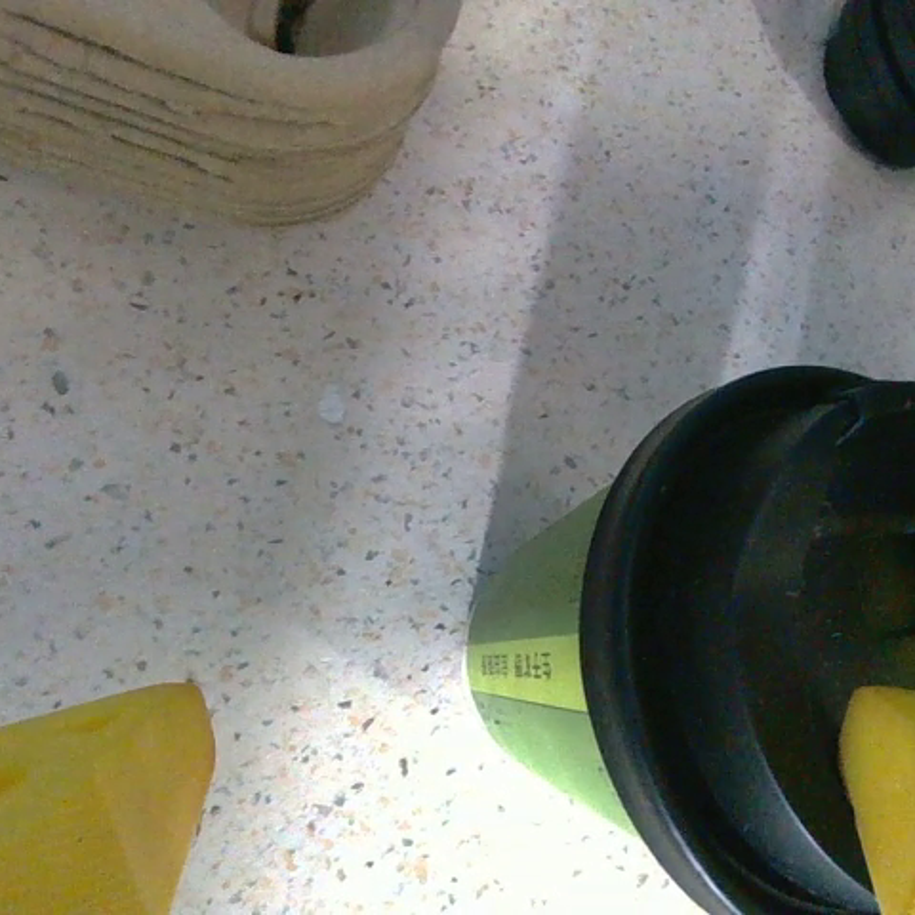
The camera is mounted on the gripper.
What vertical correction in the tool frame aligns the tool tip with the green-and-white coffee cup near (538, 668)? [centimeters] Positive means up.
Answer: -2.3
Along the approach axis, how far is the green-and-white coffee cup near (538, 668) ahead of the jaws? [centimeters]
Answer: 3.6
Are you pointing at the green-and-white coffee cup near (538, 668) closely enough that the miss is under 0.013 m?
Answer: nope
